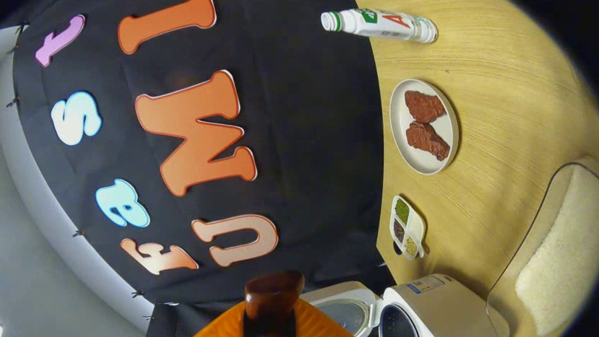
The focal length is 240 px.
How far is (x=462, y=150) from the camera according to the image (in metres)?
0.341

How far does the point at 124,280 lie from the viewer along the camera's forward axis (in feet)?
2.990

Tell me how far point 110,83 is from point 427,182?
917 millimetres

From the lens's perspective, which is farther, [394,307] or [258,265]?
[258,265]

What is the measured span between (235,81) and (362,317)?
0.732 meters

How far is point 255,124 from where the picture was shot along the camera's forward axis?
64.8cm

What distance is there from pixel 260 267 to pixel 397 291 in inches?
31.14

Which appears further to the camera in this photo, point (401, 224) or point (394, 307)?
point (401, 224)

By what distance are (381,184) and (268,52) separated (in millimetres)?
649

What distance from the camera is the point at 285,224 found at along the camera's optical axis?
0.861 meters

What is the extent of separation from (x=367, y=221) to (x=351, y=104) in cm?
55.9

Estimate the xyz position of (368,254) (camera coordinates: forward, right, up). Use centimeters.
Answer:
(107.0, 36.5, -48.1)

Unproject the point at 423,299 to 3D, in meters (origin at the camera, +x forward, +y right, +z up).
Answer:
(0.284, 0.219, -0.232)

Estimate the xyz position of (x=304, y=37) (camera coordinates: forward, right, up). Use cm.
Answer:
(54.7, 2.9, 41.7)

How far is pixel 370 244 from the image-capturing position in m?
1.052

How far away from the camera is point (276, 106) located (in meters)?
0.635

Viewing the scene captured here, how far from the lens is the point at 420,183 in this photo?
1.700 ft

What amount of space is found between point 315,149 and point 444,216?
1.447 ft

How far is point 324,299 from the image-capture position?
1.125ft

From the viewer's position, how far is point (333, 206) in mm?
859

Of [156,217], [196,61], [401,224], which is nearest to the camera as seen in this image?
[196,61]

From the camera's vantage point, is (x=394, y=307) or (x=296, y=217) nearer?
(x=394, y=307)

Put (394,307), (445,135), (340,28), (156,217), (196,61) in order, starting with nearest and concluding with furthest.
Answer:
(340,28)
(394,307)
(445,135)
(196,61)
(156,217)
